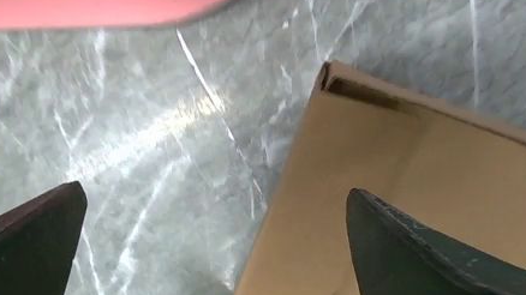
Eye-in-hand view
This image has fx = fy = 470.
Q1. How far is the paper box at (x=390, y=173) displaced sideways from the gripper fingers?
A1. It comes to 8.3 centimeters right.

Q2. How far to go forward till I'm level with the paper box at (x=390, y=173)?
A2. Close to 5.5 centimeters.

